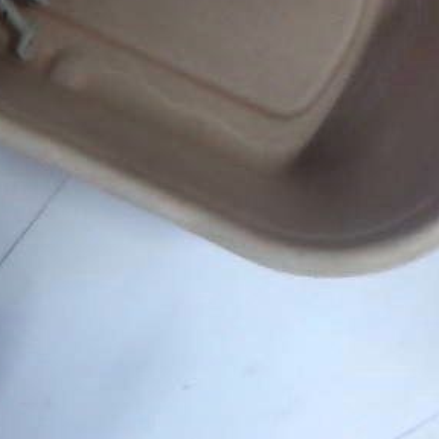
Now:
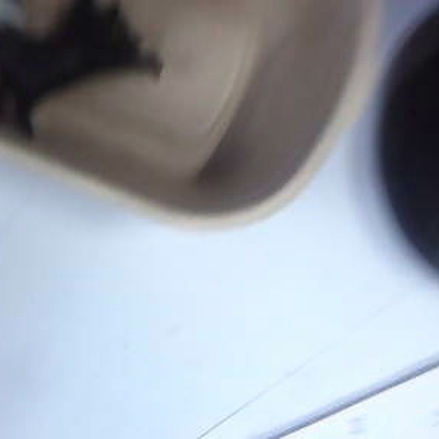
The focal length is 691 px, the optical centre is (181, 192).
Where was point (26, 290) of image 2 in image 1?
[53, 310]
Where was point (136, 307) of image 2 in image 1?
[197, 339]
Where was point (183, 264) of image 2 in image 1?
[263, 285]
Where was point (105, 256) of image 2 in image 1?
[159, 270]
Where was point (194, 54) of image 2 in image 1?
out of view
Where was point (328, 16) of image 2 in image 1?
out of view
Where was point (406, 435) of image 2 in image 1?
out of view
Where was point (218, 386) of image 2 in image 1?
out of view
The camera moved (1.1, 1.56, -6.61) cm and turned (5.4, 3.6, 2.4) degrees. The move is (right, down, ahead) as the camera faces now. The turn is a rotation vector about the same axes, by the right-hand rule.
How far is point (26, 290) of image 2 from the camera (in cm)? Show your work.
Same point in image 1: (53, 310)
Lens distortion: small
Corrected for the turn = (53, 310) rotated by (-5.4, -3.6, -2.4) degrees = (11, 387)
Shift in y = 387 - 290 = 97 px
Pixels from centre = 387 - 192 = 195 px
Depth = (focal length * move down - pixels from centre * move ahead) / shift = (691 * 1.56 - 195 * (-6.61)) / 97 = (1077.96 - (-1288.95)) / 97 = 2366.91 / 97 = 24.4 cm
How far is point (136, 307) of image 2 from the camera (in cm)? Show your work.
Same point in image 1: (197, 339)
Lens distortion: small
Corrected for the turn = (197, 339) rotated by (-5.4, -3.6, -2.4) degrees = (161, 409)
Shift in y = 409 - 307 = 102 px
Pixels from centre = 409 - 192 = 217 px
Depth = (focal length * move down - pixels from centre * move ahead) / shift = (691 * 1.56 - 217 * (-6.61)) / 102 = (1077.96 - (-1434.37)) / 102 = 2512.33 / 102 = 24.6 cm
